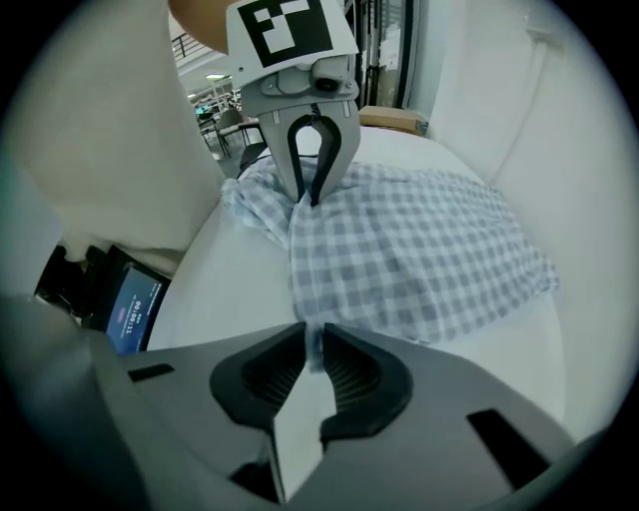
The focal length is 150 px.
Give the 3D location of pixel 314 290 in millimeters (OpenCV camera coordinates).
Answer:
(-3, 32, 121)

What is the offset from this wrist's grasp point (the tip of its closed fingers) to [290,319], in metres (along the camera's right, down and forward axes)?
(-0.015, 0.000, 0.005)

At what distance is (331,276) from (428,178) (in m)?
0.232

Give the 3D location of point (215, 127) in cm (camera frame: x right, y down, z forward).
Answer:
(-181.6, -221.9, 190.8)

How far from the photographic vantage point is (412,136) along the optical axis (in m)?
0.426

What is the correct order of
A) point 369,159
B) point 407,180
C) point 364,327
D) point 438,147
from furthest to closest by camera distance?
1. point 438,147
2. point 369,159
3. point 407,180
4. point 364,327

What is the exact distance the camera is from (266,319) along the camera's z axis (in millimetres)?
113

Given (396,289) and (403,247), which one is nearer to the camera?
(396,289)

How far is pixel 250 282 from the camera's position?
13.2cm

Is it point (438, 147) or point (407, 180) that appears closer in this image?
point (407, 180)

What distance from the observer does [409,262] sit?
0.422 ft

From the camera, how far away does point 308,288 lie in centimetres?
12.1

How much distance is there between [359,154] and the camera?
0.963 ft

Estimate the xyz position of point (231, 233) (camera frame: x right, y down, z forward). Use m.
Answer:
(-0.106, -0.023, 0.170)

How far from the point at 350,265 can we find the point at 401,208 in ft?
0.339

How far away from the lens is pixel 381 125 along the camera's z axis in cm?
49.4

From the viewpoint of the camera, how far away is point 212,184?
0.652 ft

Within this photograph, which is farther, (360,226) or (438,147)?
(438,147)

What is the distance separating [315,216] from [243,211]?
0.081 meters

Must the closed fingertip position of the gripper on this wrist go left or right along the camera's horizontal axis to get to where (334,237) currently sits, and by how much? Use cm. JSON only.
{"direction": "right", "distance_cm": 2.4}

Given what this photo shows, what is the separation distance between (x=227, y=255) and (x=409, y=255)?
0.189 meters

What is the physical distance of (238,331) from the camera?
4.23 inches

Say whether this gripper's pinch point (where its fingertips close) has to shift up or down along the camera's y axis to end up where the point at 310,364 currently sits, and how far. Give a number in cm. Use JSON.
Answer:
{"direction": "down", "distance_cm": 4.1}

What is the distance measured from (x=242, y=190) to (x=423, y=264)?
201 mm

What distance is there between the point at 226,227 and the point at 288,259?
104mm

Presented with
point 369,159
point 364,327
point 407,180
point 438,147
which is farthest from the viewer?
point 438,147

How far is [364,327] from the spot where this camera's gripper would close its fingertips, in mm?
43
